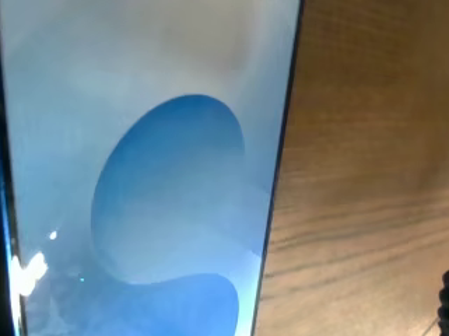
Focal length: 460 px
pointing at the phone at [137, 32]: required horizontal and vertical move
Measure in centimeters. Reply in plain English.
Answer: For the TCP to aim directly at the phone, the required in-plane correction is 1.6 centimeters to the left and 5.4 centimeters up.
